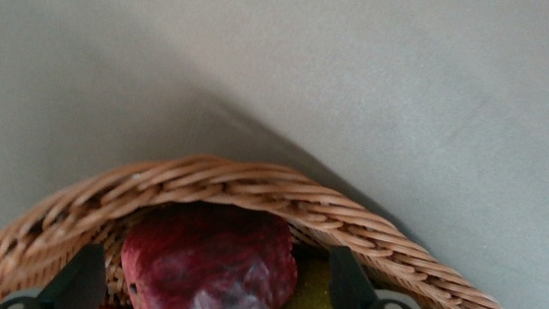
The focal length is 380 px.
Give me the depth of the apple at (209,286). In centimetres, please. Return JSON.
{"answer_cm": 15.7}
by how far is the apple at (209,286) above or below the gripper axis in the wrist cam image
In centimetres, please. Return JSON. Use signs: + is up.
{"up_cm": -0.5}
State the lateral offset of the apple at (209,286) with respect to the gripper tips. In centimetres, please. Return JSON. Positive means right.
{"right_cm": -0.3}
